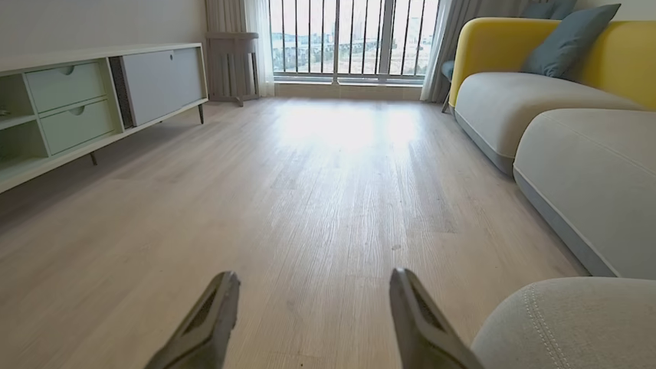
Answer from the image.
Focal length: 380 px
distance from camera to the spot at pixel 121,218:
1327 millimeters
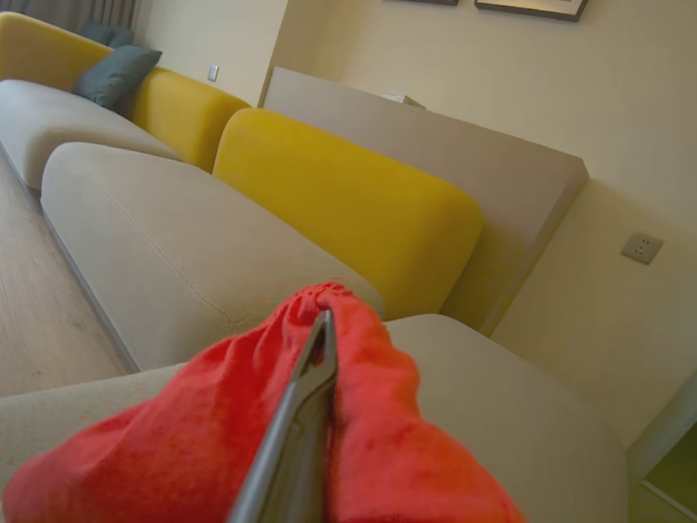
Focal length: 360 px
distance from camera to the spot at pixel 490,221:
1152 millimeters
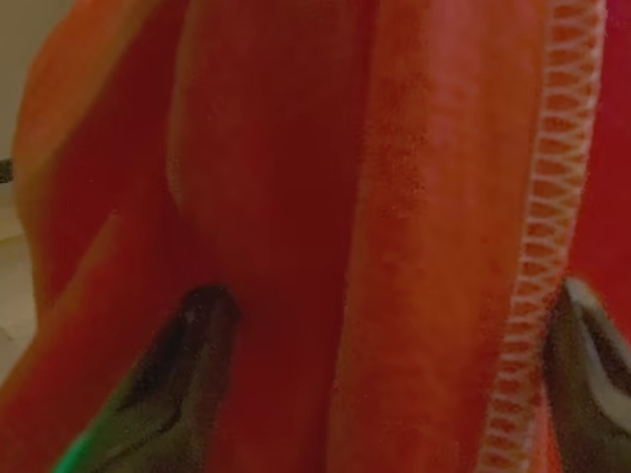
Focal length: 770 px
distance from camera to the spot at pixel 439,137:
89 millimeters
